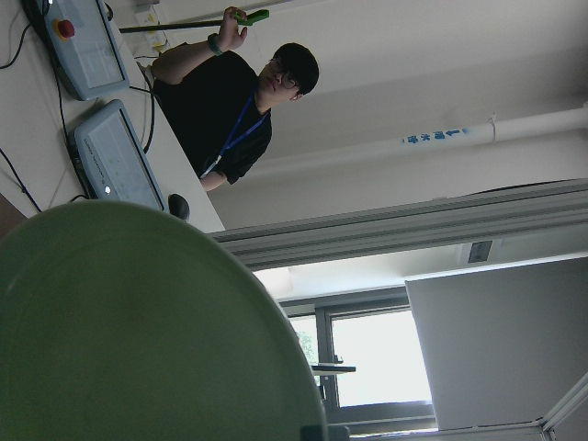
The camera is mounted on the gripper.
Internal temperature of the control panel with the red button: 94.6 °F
Q1. depth of the operator @ [234, 102]
A1. I'd say 1.66 m.

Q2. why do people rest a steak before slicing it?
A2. Resting helps the meat hold on to its juices so less runs out when it's cut.

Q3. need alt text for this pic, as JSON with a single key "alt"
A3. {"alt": "Sideways view of a person in a black shirt beside a table with handheld control panels, with a large green rounded object in the foreground"}

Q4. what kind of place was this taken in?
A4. Indoors, a lab-like room

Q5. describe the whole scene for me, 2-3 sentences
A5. The view is turned on its side, showing a person with glasses, a dark shirt and a blue lanyard next to a white table with two screened control panels and cables. A large, smooth green rounded object fills the lower left. A bright window, a pale blind and a white pipe with blue lettering are also visible.

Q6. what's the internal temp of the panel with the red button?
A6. The panel's internal temperature is 94.6 °F.

